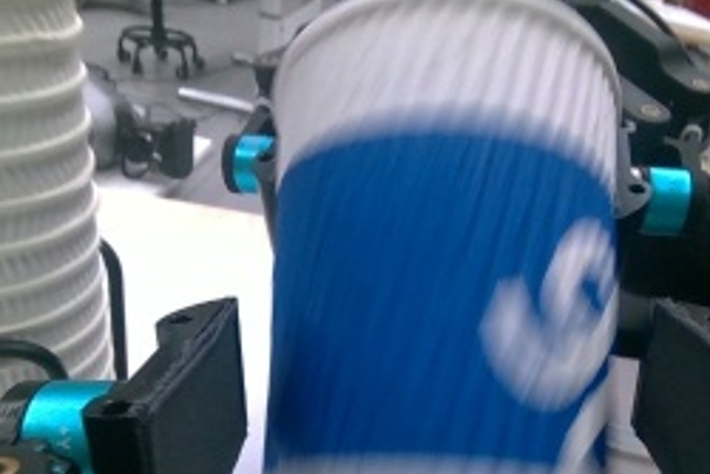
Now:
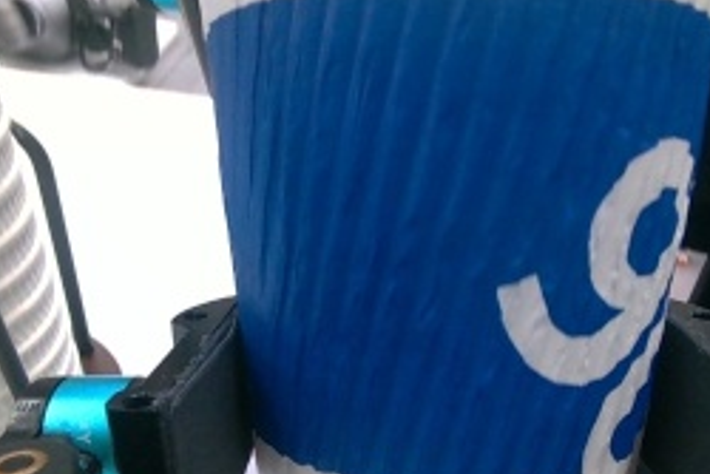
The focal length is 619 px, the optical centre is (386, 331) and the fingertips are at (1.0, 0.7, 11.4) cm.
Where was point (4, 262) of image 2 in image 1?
[79, 352]
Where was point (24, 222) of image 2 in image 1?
[98, 319]
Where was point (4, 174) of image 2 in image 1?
[91, 280]
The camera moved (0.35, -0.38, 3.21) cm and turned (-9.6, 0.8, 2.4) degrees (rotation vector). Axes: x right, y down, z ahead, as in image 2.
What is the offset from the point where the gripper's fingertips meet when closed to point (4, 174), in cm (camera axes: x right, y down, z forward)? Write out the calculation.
In image 1: (91, 280)
Lens distortion: small
Without the rotation = (91, 280) rotated by (9.6, -0.8, -2.4) degrees = (68, 186)
Disparity in x = 68 - 4 = 64 px
Pixels from centre = 68 - 386 = -318 px
Depth = (focal length * move right - pixels from centre * move ahead) / disparity = (619 * 0.35 - (-318) * 3.21) / 64 = (216.65 - (-1020.78)) / 64 = 1237.43 / 64 = 19.3 cm
Right of the camera = (x - centre x) * depth / focal length = (4 - 386) * 19.3 / 619 = -11.9 cm
Down from the camera = (y - centre y) * depth / focal length = (174 - 331) * 19.3 / 619 = -4.9 cm
From the fingertips = (right, down, depth) - fingertips = (-11.9, -4.9, 19.3) - (1.0, 0.7, 11.4) = (-12.9, -5.6, 7.9) cm
Would the fingertips close on that exact spot? no
